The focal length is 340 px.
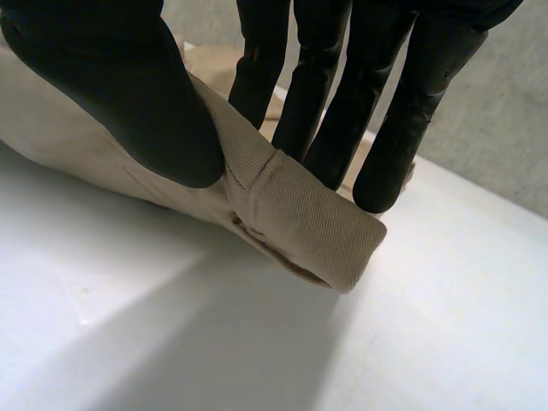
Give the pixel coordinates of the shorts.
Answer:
(308, 222)

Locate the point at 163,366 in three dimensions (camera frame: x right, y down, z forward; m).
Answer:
(-0.058, 0.088, 0.180)

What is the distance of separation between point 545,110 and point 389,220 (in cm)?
36.4

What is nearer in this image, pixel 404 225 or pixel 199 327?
pixel 199 327

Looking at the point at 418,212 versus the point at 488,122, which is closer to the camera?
the point at 418,212

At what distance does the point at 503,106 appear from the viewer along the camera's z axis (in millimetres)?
550

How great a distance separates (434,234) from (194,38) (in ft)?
2.265

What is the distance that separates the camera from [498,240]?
438mm

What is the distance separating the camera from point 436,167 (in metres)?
0.607

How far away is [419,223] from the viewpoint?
0.407 meters

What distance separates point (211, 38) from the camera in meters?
0.773

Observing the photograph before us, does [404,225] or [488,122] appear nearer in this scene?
[404,225]

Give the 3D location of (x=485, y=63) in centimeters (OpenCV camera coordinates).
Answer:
(35.0, -22.7, 54.6)

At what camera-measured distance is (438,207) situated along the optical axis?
467 mm

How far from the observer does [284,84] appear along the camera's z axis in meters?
0.720

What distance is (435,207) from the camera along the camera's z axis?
1.522 ft

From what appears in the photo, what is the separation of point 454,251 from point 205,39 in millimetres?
691

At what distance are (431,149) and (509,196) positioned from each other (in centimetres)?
15.2
